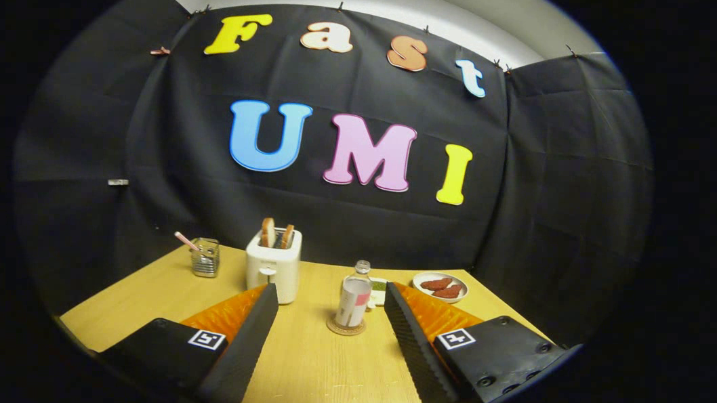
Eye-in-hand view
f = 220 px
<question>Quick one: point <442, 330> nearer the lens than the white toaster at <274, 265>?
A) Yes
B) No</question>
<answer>A)</answer>
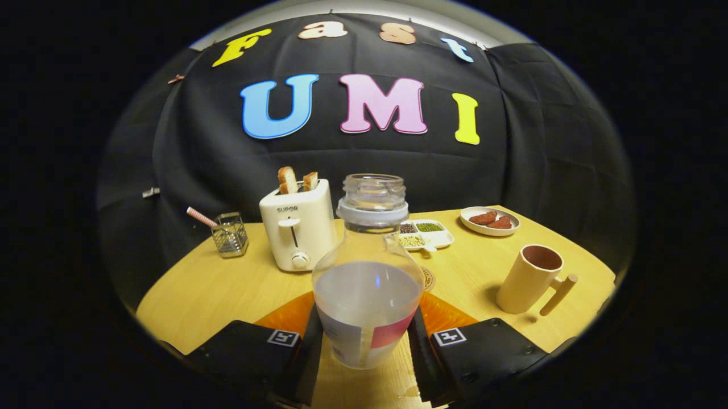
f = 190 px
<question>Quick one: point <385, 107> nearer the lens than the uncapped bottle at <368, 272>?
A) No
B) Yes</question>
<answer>A)</answer>
